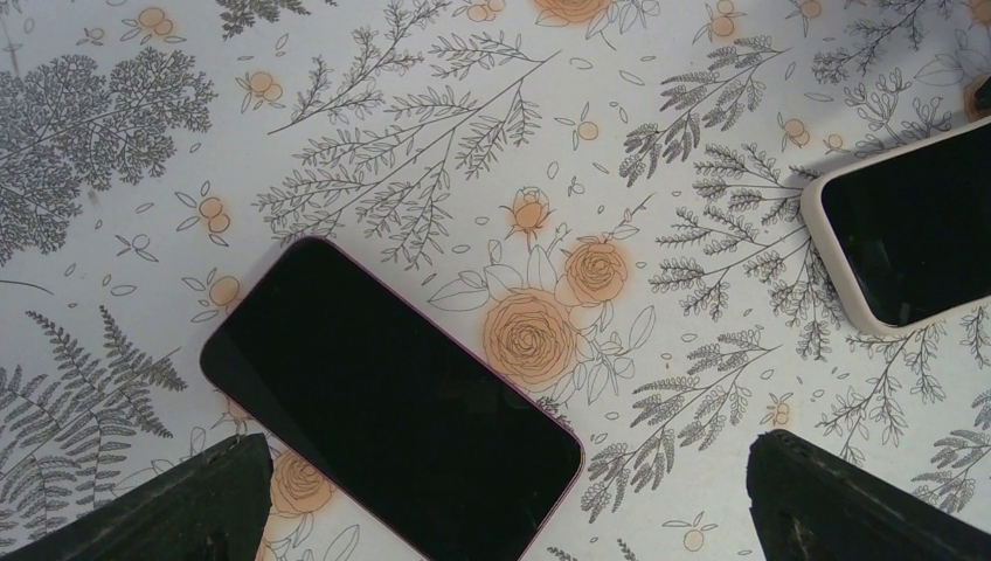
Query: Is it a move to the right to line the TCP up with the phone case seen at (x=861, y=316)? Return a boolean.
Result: True
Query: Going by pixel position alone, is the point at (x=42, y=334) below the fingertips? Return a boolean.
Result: False
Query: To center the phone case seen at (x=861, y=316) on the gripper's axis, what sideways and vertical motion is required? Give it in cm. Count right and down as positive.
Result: (15.3, 3.3)
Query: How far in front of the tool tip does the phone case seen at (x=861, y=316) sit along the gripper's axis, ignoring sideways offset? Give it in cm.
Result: 11.8
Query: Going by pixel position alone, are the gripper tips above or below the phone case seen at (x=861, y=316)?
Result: Below
